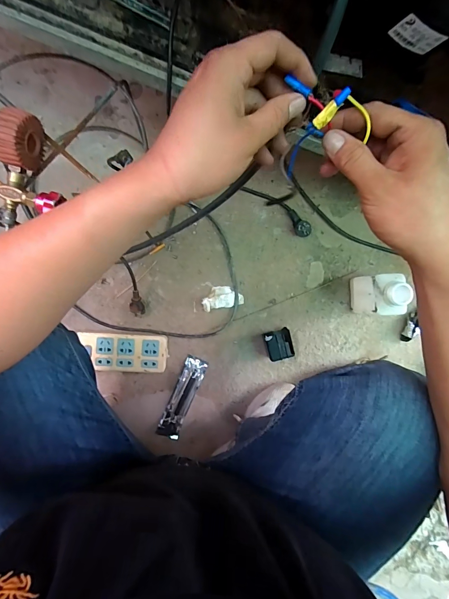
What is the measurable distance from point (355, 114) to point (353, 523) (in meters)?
0.37

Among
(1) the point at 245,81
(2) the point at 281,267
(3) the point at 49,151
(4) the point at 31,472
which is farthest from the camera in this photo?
(2) the point at 281,267

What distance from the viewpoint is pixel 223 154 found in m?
0.23

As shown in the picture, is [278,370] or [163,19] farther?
[278,370]

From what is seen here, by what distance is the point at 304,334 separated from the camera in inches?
27.95

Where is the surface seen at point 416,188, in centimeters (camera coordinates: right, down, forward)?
(13.7, -8.0, 22.7)

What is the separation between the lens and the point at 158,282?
68.0 centimetres

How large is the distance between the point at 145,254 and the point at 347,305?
0.46 meters

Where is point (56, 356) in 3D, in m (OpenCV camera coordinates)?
(-0.190, 0.064, 0.357)

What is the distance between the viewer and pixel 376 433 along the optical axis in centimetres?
30.0

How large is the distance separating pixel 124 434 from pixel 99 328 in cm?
30.5

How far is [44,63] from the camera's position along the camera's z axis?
625 mm

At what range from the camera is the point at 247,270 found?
0.69 m

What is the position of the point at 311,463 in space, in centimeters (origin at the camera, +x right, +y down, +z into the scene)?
(9.1, 17.1, 33.1)

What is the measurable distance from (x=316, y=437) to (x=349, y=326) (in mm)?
437

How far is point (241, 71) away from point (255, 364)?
578 mm

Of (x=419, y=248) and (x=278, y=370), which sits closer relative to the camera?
(x=419, y=248)

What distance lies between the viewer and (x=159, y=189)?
22.5 cm

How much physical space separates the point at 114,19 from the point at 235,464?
0.54m

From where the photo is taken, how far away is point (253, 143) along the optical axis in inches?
9.27

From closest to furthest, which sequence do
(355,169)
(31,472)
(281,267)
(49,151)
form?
(355,169), (31,472), (49,151), (281,267)

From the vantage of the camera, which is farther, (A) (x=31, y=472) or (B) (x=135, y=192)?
(A) (x=31, y=472)

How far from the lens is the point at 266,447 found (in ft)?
1.27
